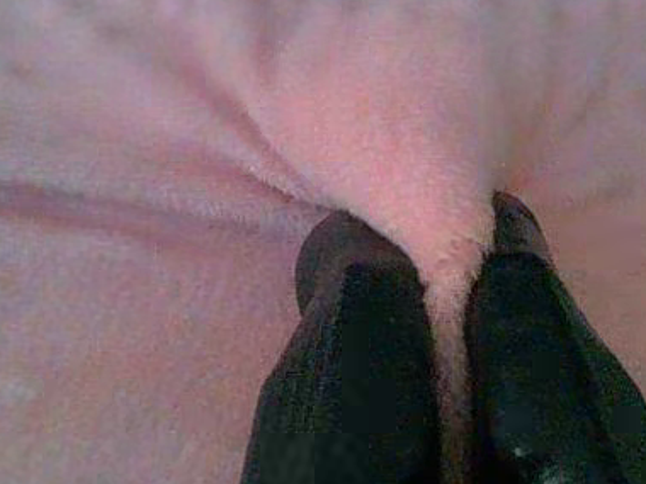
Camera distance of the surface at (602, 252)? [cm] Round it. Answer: About 11 centimeters.
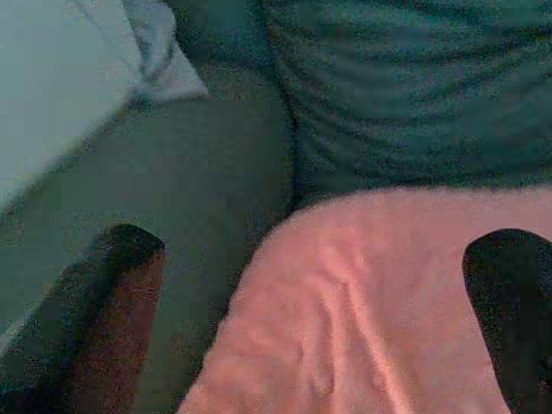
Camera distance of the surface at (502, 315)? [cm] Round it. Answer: About 8 centimeters.
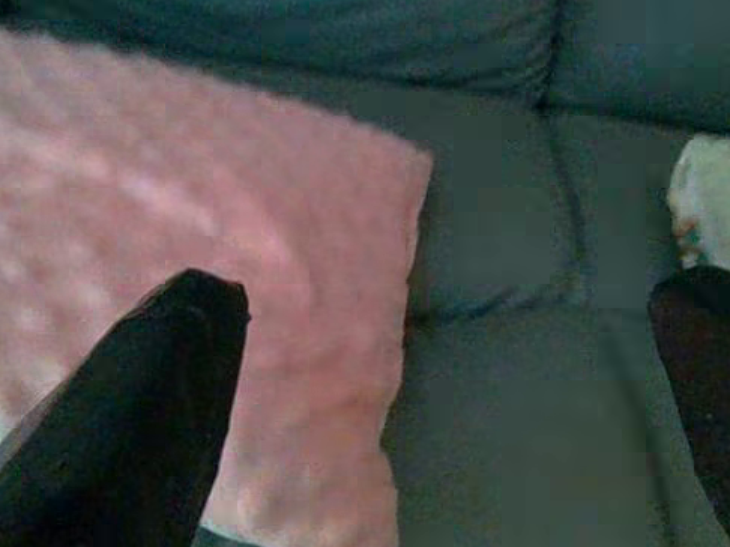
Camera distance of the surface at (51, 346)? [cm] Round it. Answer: About 19 centimeters.
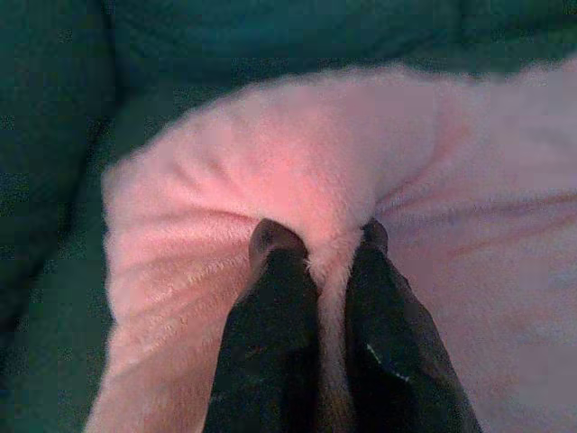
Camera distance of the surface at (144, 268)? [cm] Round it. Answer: About 12 centimeters.
